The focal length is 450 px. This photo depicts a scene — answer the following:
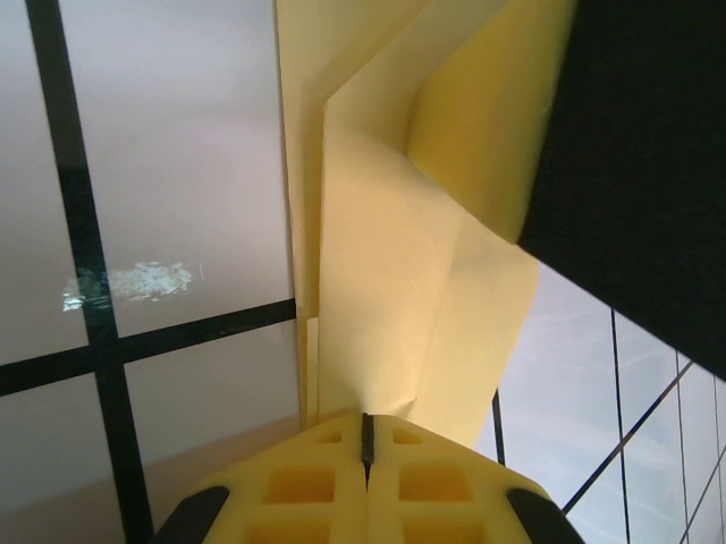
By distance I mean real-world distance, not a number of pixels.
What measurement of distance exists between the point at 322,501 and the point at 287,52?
8.1 centimetres

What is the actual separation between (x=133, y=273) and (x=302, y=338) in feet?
0.11

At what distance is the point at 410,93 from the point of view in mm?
105

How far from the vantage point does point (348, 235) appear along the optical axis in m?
0.10

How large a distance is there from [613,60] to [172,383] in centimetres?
7.6

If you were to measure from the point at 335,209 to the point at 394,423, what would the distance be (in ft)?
0.15

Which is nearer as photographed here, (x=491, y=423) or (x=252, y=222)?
(x=252, y=222)

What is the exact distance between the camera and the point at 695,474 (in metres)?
0.30

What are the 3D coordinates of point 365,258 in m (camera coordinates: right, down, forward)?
(0.001, -0.003, 0.099)

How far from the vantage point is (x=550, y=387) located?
160mm

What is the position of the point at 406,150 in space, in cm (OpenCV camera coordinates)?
(1.0, -2.9, 10.3)

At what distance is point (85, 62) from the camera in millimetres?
65

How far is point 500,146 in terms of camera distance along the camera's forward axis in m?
0.06

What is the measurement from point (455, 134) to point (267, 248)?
3.9cm

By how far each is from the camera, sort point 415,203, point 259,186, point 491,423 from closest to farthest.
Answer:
point 259,186, point 415,203, point 491,423

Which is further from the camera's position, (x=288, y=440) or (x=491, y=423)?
(x=491, y=423)

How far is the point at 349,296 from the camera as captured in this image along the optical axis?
0.10 metres

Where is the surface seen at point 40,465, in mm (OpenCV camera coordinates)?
(-44, 26, 61)

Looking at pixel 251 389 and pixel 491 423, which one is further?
pixel 491 423

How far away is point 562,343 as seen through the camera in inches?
6.53

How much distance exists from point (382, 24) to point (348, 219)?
47 millimetres

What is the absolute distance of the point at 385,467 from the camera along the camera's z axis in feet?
0.23

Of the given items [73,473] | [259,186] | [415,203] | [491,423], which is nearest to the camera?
[73,473]
